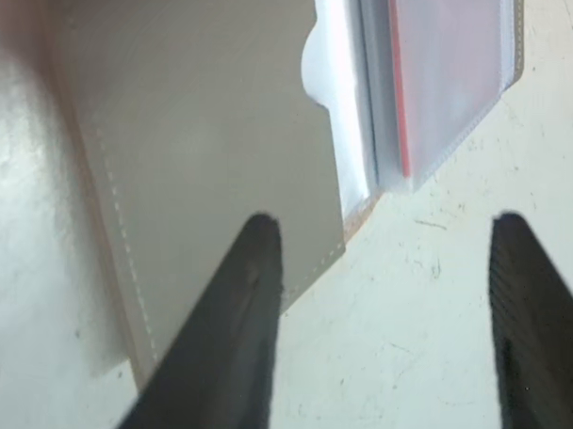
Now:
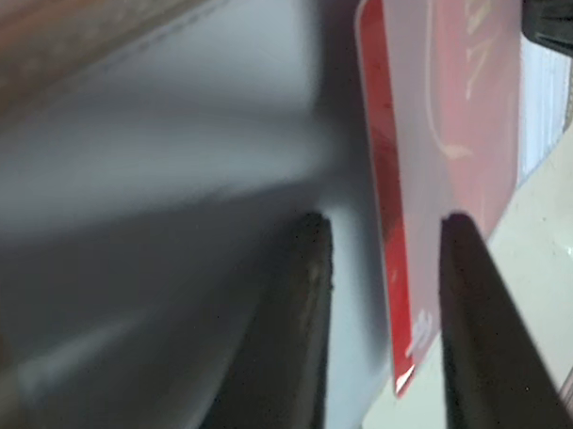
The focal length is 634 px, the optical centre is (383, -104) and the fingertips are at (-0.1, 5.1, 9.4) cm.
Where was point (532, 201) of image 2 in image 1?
[501, 145]
